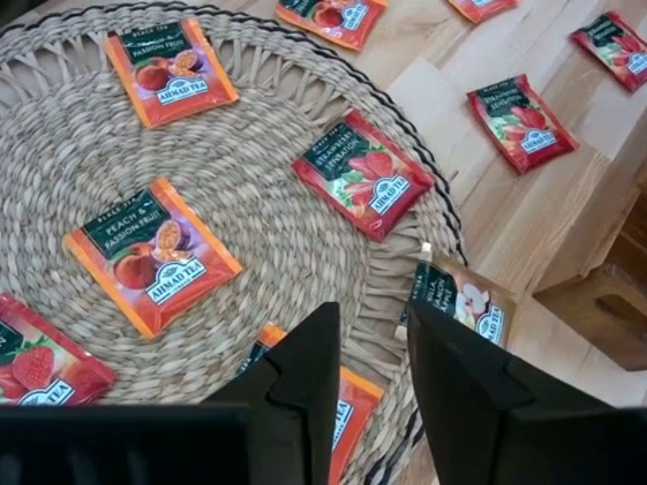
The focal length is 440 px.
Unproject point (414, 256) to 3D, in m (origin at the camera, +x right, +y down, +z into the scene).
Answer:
(0.058, 0.009, 0.275)

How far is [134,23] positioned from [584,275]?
33.7 centimetres

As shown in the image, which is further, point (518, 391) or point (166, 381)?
point (166, 381)

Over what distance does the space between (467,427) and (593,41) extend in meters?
0.431

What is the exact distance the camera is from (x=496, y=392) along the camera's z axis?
0.062 m

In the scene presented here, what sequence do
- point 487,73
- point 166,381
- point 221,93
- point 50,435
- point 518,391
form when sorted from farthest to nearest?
point 487,73 → point 221,93 → point 166,381 → point 518,391 → point 50,435

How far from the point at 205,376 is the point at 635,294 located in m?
0.231

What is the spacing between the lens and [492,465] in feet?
0.200

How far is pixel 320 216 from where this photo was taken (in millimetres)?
276

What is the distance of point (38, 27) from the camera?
301mm

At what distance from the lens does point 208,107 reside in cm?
29.1

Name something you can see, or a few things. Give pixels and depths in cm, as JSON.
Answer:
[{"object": "woven mat", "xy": [24, 160], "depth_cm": 26.4}]

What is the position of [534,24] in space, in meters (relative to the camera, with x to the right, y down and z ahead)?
(0.188, -0.194, 0.381)

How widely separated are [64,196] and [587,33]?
0.438 m

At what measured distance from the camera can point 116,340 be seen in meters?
0.232

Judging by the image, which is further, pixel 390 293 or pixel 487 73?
pixel 487 73

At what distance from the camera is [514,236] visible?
297 mm

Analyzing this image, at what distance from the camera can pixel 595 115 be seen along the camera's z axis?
351 mm
